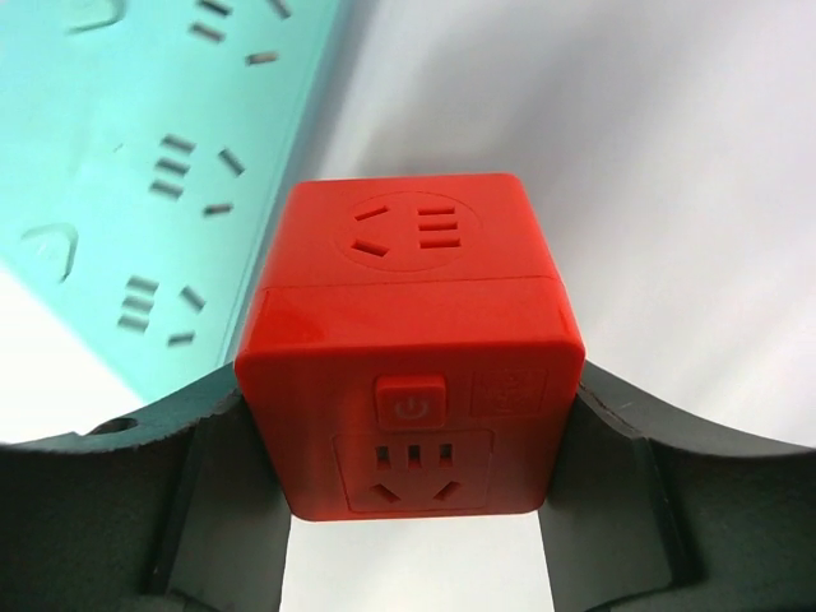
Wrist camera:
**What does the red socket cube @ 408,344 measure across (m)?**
approximately 0.058 m

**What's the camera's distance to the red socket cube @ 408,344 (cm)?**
approximately 8.2 cm

